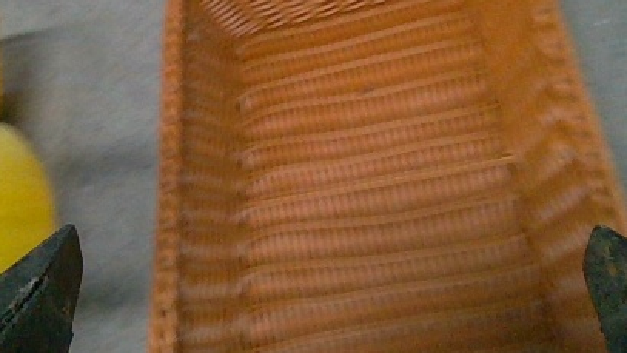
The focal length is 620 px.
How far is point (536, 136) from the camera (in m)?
0.343
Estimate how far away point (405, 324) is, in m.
0.341
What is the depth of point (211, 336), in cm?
34.8
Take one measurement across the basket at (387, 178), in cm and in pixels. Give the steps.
Actual size ≈ 24.5 cm
Edge pixels: (161, 180), (615, 178)
Apparent size = √((615 − 161)² + (180 − 178)²) = 454 px
